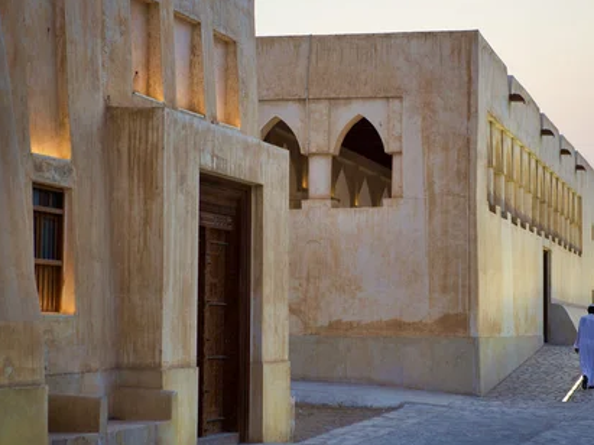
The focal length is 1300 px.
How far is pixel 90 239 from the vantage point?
11.7m

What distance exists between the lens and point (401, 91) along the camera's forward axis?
966 inches

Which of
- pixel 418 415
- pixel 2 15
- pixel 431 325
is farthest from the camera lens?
pixel 431 325

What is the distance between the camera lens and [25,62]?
1087 centimetres

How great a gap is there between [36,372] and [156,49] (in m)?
4.94

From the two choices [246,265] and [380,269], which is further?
[380,269]

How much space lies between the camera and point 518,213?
30283mm

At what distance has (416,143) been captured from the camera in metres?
24.5

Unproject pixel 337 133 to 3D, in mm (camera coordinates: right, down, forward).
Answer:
(776, -1706, 24842)

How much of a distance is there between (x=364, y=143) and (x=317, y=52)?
23.8 ft

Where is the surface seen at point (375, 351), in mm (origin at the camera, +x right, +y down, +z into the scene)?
(1448, 2399, 24047)

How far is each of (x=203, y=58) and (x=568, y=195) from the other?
93.5 feet

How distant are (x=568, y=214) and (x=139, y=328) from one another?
99.9ft

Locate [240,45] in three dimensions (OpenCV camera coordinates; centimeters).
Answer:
(-66, -208, 1523)

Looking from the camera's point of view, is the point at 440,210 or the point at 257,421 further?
the point at 440,210

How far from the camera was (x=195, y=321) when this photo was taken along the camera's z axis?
41.4ft

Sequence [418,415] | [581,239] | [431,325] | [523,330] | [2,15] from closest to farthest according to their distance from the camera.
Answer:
[2,15]
[418,415]
[431,325]
[523,330]
[581,239]

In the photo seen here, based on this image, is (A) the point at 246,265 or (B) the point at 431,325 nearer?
(A) the point at 246,265

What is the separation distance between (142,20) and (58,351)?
3.85 metres

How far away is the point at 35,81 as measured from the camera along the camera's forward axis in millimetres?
11190

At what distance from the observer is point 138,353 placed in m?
12.0

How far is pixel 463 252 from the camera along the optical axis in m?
24.0

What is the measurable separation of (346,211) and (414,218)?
1.31 m
